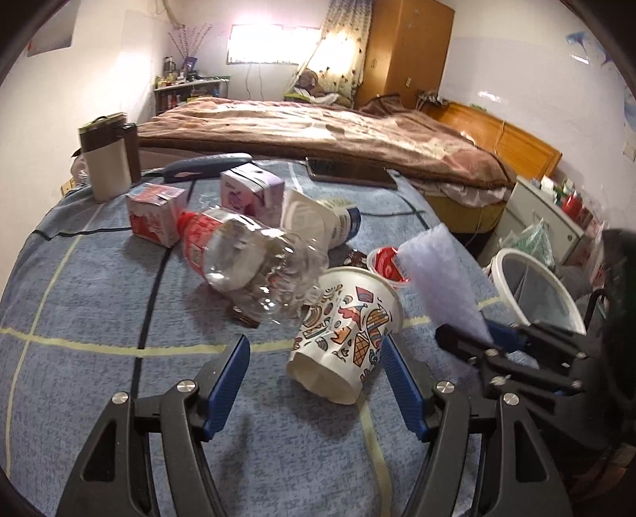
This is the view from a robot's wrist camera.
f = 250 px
[request] The spot at (324, 149) — depth?
[reply] about 26.2 inches
[request] So which is further, the spot at (220, 273) or the spot at (253, 477)?
[reply] the spot at (220, 273)
[request] I'd like the distance from the camera to the spot at (264, 112).
[reply] about 42.5 inches
[request] The spot at (293, 140) vs the spot at (357, 451), which is nearer the lens?
[reply] the spot at (357, 451)
[request] Determine the distance from the spot at (293, 140) to the spot at (253, 477).
[reply] about 31.8 inches
[request] How far is the spot at (264, 112) located from the spot at (357, 451)?
[reply] about 55.0 inches
[request] Give me the direct distance from the spot at (324, 149) to the spot at (220, 273).
[reply] about 25.5 inches
[request] What's the distance from my viewpoint to the spot at (373, 402)?
[reply] about 5.6 inches
